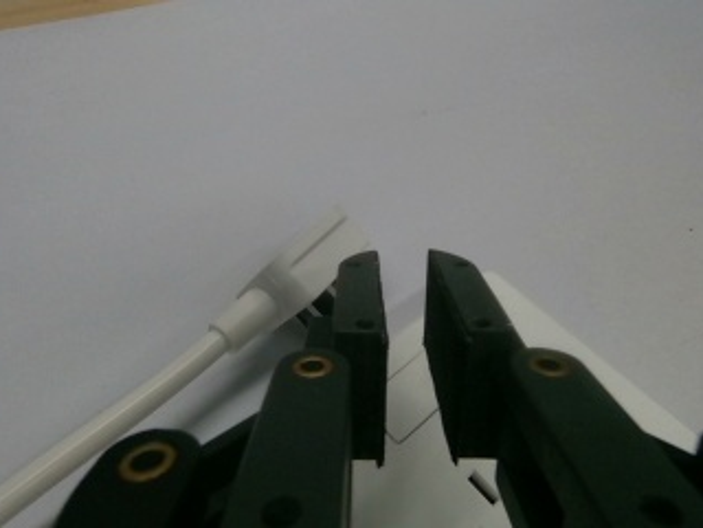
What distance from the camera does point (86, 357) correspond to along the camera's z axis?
0.146 m

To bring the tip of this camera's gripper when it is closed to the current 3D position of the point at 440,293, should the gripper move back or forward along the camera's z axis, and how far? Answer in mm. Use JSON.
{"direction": "back", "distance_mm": 21}

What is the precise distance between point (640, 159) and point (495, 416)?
222 millimetres

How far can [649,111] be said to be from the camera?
0.908ft

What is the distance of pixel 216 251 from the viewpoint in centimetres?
17.7

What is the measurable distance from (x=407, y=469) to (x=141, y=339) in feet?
0.305

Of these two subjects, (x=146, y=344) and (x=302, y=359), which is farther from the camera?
(x=146, y=344)

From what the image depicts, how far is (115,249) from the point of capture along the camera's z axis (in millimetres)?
174

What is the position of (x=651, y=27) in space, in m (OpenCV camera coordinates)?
(0.228, -0.180, 0.358)

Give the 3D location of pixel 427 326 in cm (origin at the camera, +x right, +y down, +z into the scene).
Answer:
(1.7, 1.4, 10.6)

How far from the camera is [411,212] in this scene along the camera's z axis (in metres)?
0.201

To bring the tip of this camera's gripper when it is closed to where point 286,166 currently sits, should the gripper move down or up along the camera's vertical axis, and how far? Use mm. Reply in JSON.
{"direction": "up", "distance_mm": 51}

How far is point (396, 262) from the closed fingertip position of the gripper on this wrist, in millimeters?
69

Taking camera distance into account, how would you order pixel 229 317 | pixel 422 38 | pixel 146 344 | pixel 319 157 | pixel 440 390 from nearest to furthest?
1. pixel 440 390
2. pixel 229 317
3. pixel 146 344
4. pixel 319 157
5. pixel 422 38

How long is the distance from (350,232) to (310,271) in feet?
0.066

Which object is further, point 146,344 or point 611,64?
point 611,64

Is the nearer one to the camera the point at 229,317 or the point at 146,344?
the point at 229,317

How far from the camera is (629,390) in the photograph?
0.128 m

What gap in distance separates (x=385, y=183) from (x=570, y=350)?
10.8 cm

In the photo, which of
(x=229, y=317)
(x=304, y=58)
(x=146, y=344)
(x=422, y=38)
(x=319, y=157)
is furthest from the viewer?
(x=422, y=38)

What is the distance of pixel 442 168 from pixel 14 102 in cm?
20.4

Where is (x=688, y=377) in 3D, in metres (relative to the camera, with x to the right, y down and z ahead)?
(0.116, 0.039, 0.161)

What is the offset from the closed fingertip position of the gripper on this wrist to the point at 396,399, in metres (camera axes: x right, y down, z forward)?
(0.001, 0.026, 0.005)

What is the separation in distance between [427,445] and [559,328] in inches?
2.21

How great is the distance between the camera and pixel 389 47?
0.296 m

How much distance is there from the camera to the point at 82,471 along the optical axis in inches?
4.96

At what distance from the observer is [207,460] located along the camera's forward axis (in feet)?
0.207
